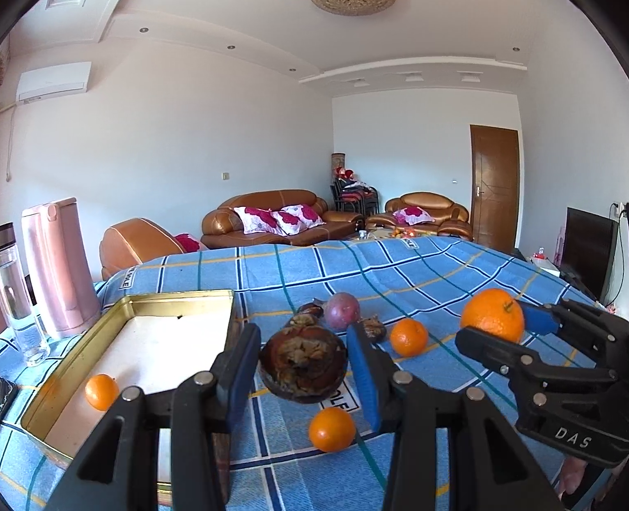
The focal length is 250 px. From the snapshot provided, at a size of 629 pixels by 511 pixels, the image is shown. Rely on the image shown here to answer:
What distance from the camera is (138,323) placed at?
0.306 m

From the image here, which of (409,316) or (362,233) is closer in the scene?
(409,316)

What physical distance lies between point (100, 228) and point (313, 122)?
12.070ft

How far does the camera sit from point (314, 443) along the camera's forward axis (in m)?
0.148

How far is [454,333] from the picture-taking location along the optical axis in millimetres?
297

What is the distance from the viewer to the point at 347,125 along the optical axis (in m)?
4.337

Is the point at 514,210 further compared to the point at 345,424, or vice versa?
the point at 514,210

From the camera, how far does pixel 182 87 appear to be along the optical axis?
6.754ft

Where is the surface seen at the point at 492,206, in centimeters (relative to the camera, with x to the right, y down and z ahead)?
(297.7, -84.2, 337.2)

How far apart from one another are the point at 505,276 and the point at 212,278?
57.5cm

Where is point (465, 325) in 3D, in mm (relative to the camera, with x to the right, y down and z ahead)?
(92, 41, 128)

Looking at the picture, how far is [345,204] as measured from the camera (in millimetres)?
4125

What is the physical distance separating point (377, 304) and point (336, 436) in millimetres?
267

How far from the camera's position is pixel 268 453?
0.150 m

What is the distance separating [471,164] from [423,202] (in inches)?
45.68

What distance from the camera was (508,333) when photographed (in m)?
0.106

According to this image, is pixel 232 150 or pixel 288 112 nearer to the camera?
pixel 232 150
